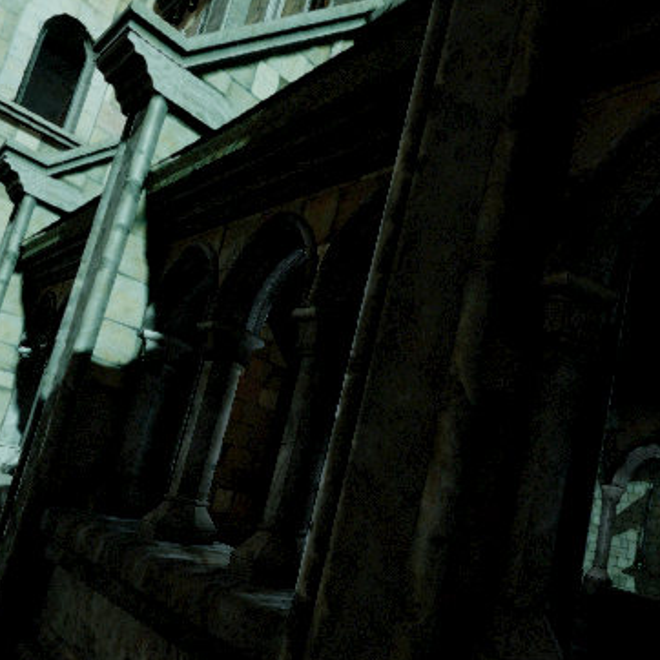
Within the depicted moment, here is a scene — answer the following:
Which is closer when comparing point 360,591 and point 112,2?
point 360,591

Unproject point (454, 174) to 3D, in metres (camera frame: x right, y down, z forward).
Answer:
(0.39, -0.46, 1.84)

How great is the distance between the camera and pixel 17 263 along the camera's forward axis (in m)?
6.98

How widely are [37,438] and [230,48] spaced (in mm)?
3112

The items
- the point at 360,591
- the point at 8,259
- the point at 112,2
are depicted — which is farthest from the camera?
the point at 112,2

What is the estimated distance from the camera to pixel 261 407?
12.5 meters

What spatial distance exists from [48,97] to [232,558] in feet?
46.0

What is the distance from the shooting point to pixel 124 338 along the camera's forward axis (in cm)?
429

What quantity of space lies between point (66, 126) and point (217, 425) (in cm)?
904

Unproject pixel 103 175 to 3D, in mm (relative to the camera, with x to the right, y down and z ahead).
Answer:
(-2511, -1669, 7608)

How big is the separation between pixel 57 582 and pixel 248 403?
8.61m

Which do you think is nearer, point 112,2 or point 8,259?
point 8,259

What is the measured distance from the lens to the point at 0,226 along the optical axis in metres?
10.1

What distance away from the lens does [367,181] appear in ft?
9.48

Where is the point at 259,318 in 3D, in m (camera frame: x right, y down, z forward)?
(-0.40, -0.04, 3.75)

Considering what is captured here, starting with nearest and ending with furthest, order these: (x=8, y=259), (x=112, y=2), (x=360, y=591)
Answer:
1. (x=360, y=591)
2. (x=8, y=259)
3. (x=112, y=2)

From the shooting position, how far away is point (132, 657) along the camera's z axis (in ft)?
9.14

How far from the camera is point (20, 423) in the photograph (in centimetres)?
674

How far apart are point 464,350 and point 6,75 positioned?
10876 millimetres

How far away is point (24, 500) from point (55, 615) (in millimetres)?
756

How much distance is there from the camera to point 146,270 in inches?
174

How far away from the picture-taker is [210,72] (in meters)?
4.88
